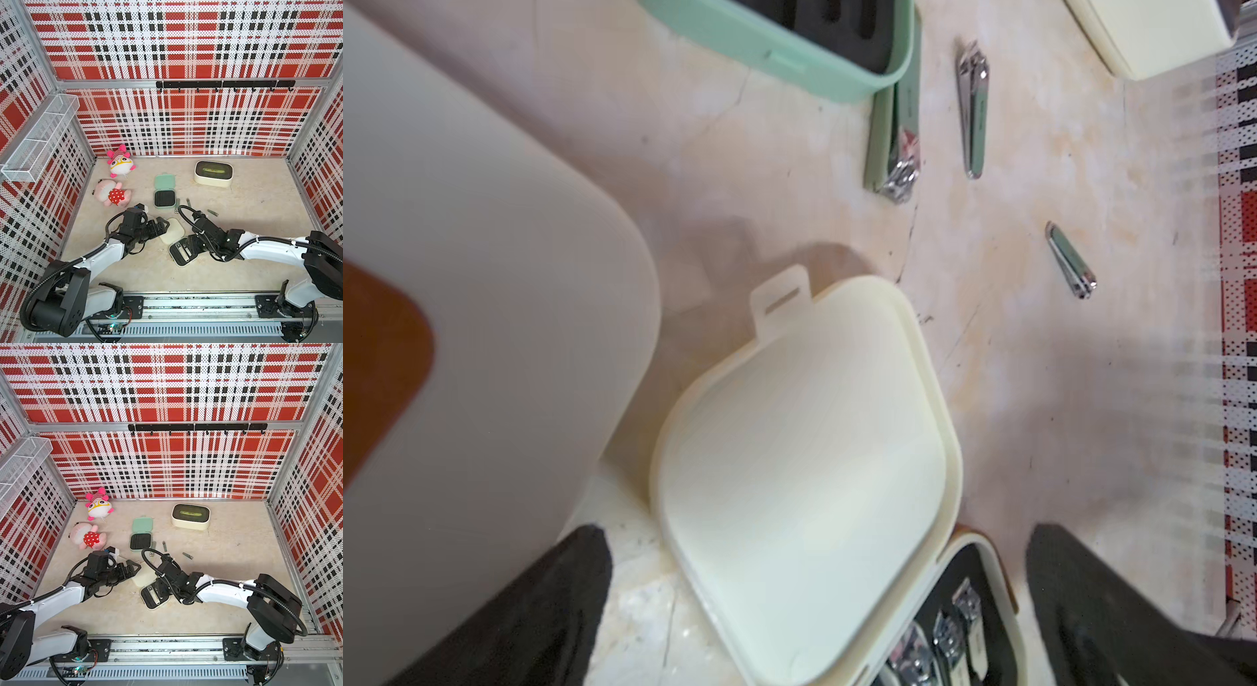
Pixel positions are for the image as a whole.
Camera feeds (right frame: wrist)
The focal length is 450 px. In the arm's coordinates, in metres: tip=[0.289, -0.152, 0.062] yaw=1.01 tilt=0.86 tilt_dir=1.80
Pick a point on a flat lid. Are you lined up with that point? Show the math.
Flat lid: pixel (805, 453)
Spot straight below the gripper: (712, 495)
Error right in the image ~ 0.033 m
Error up in the image ~ 0.006 m
Image right, in the arm's axes = (cos(yaw), sin(yaw)) = (cos(1.01), sin(1.01)) = (0.532, 0.847)
Image up, in the arm's axes = (-sin(yaw), cos(yaw)) = (-0.847, 0.532)
Move = error right * image right + error up * image up = 0.033 * (0.532, 0.847) + 0.006 * (-0.847, 0.532) = (0.012, 0.031) m
Target = tip + move = (0.289, -0.152) + (0.012, 0.031) = (0.301, -0.121) m
Distance to move = sqrt(0.012**2 + 0.031**2) = 0.033 m
Lined up (within 0.02 m)? 0.033 >= 0.02, so no
